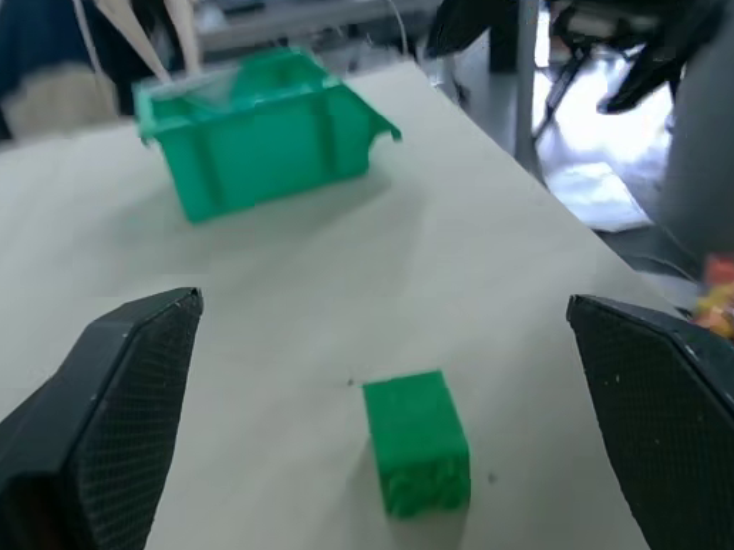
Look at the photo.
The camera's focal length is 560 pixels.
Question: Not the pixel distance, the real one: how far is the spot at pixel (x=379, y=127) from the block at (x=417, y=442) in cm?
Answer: Roughly 29.2 cm.

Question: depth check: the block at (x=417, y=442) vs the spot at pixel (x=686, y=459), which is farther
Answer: The block at (x=417, y=442).

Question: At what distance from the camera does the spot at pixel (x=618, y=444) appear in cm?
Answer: Roughly 8.8 cm.

